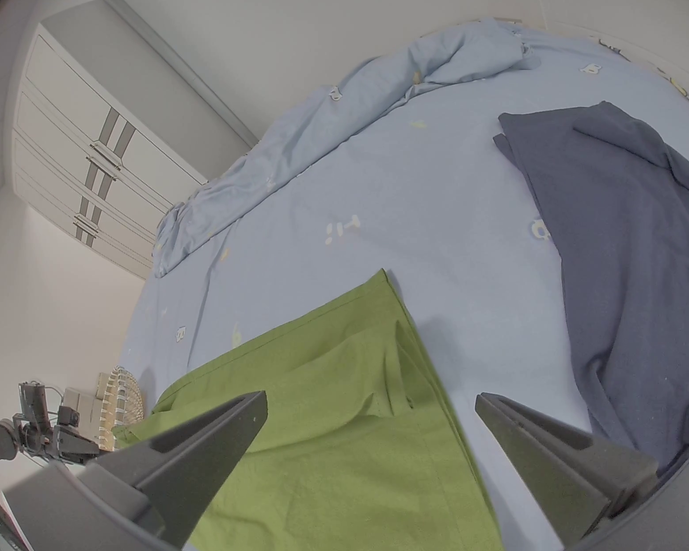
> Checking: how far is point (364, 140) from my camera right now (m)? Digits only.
0.386
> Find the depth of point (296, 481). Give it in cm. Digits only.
14.4
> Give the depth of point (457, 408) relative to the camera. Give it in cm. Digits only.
12.6
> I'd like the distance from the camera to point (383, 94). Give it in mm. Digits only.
390
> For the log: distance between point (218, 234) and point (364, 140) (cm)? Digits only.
43.3
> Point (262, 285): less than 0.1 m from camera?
Nope.
